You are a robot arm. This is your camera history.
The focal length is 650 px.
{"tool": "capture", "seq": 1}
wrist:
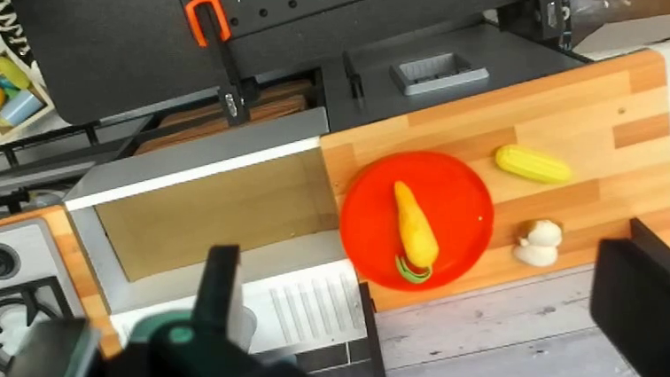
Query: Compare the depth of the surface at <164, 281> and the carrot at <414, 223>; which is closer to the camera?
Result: The carrot at <414, 223>.
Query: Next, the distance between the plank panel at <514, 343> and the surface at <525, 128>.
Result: 249 millimetres.
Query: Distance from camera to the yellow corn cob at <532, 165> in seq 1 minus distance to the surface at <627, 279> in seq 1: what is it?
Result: 611 millimetres.
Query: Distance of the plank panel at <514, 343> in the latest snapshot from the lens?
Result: 739 millimetres.
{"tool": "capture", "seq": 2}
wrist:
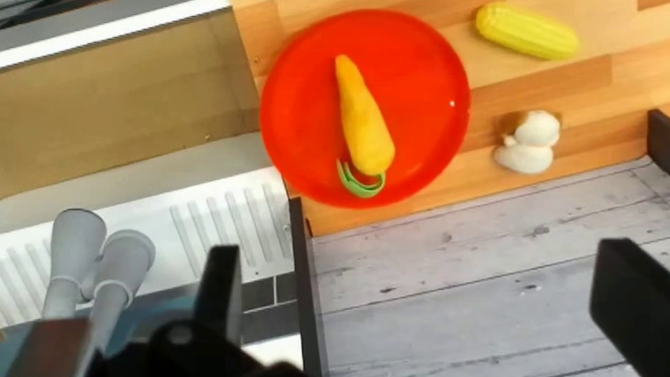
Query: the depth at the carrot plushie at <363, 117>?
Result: 542 millimetres.
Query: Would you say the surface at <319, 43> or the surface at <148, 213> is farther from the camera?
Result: The surface at <148, 213>.
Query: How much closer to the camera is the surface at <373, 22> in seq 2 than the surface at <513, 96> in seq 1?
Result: 215 millimetres.
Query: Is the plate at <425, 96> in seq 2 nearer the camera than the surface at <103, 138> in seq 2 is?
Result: Yes.
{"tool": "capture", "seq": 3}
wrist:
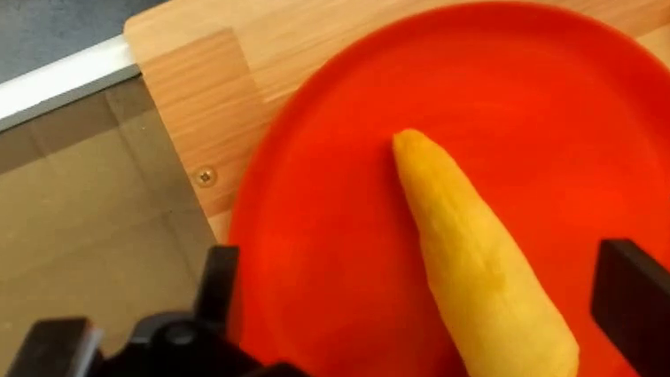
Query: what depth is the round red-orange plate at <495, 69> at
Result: 240 millimetres.
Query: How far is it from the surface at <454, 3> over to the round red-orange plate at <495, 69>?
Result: 31 millimetres.
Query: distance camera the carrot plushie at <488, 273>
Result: 212 millimetres.
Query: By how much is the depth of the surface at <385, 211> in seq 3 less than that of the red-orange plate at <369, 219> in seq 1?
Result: 544 millimetres.
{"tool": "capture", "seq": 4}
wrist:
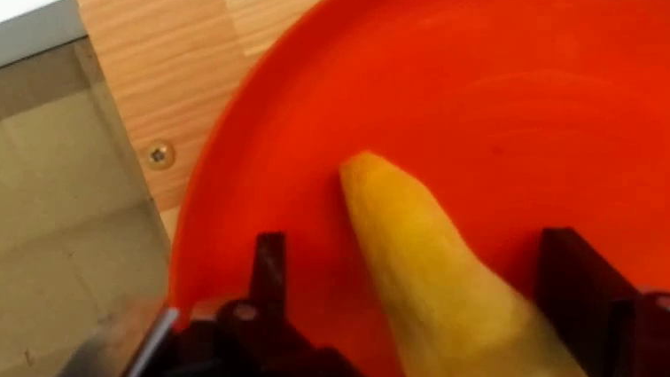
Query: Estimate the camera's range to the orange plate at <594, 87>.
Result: 161 millimetres.
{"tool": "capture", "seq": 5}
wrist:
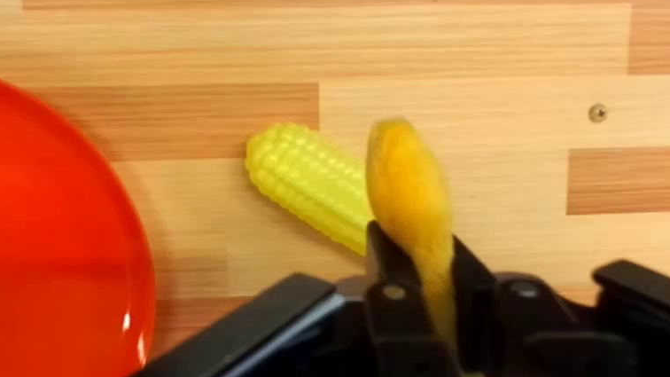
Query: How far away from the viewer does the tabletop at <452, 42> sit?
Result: 283 millimetres.
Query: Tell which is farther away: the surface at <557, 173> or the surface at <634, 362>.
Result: The surface at <557, 173>.
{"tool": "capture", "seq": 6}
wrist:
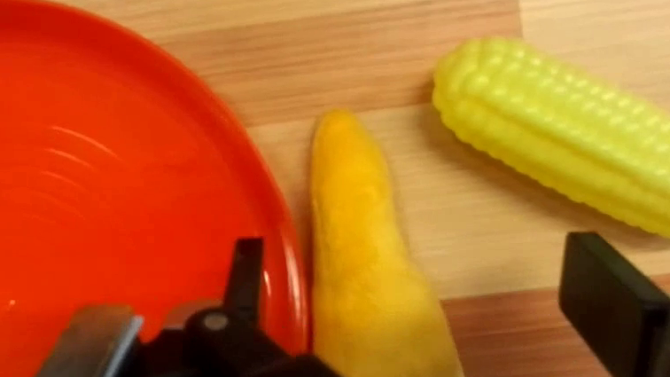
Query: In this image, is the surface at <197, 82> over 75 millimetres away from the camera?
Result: Yes.
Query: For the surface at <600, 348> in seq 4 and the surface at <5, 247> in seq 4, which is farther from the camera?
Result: The surface at <5, 247> in seq 4.
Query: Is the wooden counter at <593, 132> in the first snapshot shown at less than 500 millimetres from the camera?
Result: No.
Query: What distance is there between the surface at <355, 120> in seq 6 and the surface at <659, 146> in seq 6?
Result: 85 millimetres.
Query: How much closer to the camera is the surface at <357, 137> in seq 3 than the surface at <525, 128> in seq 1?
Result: 532 millimetres.
